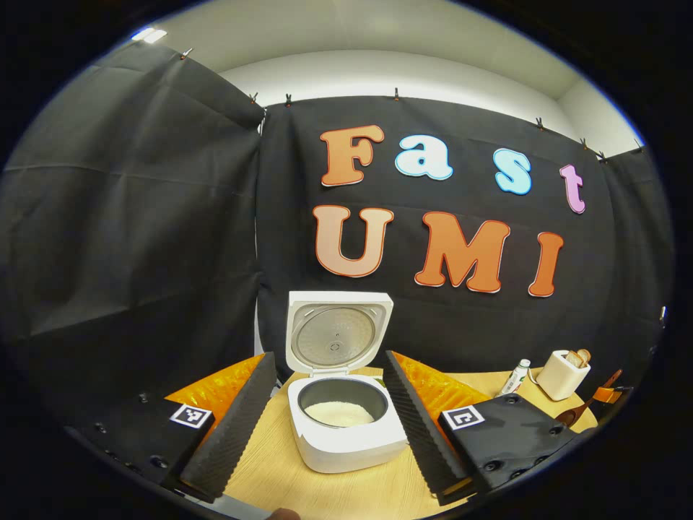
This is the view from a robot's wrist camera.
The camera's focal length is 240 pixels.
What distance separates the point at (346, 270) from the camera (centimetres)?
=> 84.4 cm.
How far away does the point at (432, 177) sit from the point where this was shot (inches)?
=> 30.0 in.
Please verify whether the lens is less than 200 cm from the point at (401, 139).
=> Yes.
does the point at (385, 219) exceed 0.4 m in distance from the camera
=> Yes.
